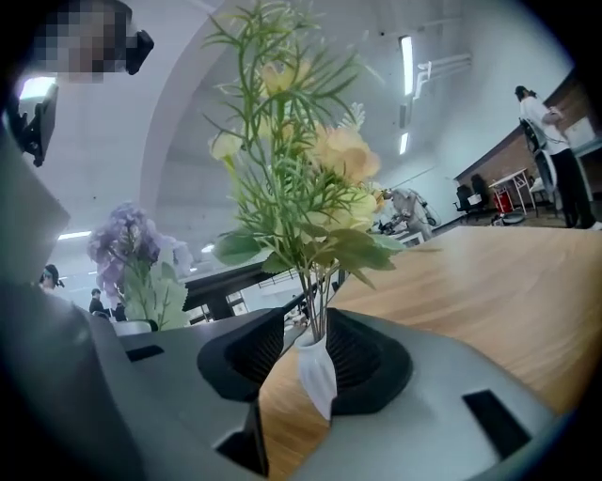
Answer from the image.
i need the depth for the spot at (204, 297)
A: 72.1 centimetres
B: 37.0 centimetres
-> B: 37.0 centimetres
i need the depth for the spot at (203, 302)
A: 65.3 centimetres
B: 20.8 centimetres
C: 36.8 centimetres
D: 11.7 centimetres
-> C: 36.8 centimetres
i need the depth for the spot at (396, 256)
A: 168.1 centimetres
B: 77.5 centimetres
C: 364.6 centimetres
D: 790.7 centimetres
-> B: 77.5 centimetres
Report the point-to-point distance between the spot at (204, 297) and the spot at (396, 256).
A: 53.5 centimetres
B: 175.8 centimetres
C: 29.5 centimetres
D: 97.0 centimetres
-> D: 97.0 centimetres
